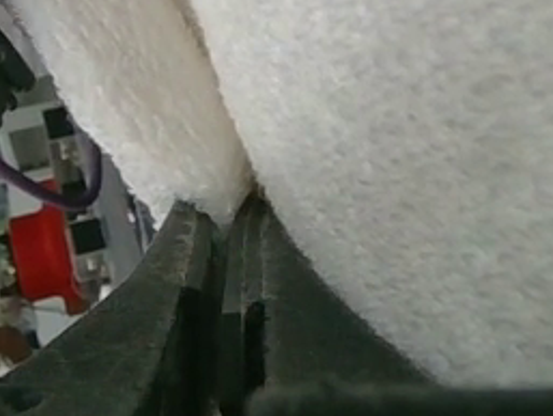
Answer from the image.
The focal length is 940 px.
Prompt: Say the depth of the spot at <140, 57>. In cm, please. Return JSON.
Response: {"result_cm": 14.6}

Prompt: If I'm looking through this camera, how far away is the spot at <188, 236>, in cm? Return JSON.
Response: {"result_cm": 12.2}

Prompt: How far is the spot at <530, 246> from me, looking through this camera, in cm? Return JSON.
Response: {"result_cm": 8.1}

Prompt: What depth would a depth sensor at the camera report for the spot at <508, 160>, in cm? Return JSON.
Response: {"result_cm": 7.8}

Prompt: Give the depth of the spot at <427, 5> relative to the camera. In cm, please. Return JSON.
Response: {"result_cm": 7.9}

Prompt: Say the depth of the spot at <532, 220>. In cm, please. Return JSON.
Response: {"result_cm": 7.9}

